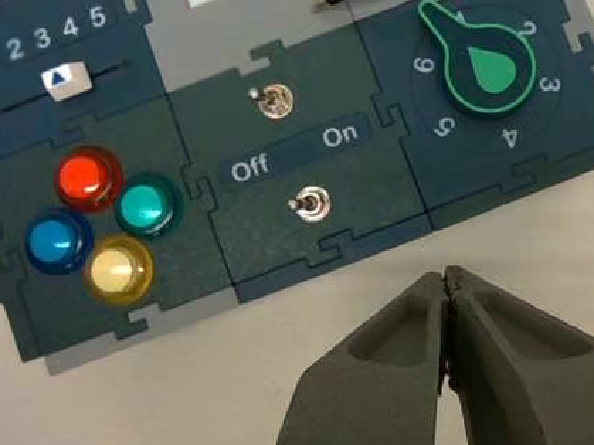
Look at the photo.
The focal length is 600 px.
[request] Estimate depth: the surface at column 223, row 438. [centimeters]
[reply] Somewhere near 38.7cm.
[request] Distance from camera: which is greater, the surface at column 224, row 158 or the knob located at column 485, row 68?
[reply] My answer is the surface at column 224, row 158.
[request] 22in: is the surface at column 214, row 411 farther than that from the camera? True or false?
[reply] False.
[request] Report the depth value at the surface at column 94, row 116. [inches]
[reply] 12.3in, roughly.
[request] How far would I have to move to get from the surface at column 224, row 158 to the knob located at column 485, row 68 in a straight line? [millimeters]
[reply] Around 130mm.
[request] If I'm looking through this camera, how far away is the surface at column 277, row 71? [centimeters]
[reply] Roughly 29.5cm.
